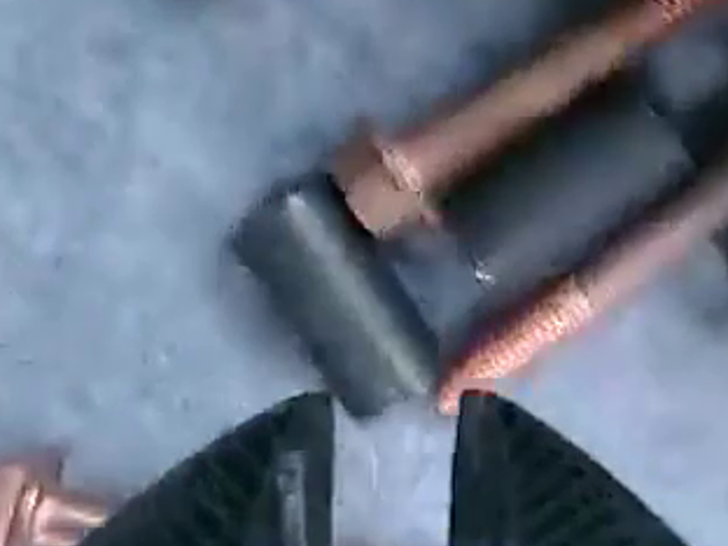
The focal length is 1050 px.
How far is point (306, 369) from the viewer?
0.552ft

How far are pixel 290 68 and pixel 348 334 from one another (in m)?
0.04

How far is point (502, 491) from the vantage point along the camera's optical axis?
0.11 meters

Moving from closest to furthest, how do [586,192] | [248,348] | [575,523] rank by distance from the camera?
[575,523] → [586,192] → [248,348]

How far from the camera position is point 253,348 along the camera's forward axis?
168 millimetres

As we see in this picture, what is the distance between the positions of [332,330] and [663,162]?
0.05m

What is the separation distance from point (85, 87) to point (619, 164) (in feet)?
0.26

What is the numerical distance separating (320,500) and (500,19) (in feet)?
0.24

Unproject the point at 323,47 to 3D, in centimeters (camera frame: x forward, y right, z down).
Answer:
(15.5, -0.6, -3.3)

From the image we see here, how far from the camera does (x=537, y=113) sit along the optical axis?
0.487 ft

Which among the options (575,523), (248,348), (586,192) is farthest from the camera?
(248,348)

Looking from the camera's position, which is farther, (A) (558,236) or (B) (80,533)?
(B) (80,533)

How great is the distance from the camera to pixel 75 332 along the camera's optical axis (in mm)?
168

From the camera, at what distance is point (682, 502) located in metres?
0.17

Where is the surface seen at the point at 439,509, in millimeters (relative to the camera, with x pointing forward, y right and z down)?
(172, 12, 38)

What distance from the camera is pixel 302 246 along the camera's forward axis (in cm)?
14.9

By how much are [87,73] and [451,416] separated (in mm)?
75

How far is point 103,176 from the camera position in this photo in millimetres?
162

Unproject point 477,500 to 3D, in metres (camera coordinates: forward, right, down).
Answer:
(0.114, 0.012, 0.025)

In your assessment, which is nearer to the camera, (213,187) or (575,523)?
(575,523)

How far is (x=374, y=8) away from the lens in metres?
0.15

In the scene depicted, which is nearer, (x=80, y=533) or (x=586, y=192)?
(x=586, y=192)

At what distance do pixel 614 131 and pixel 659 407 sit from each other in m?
0.05
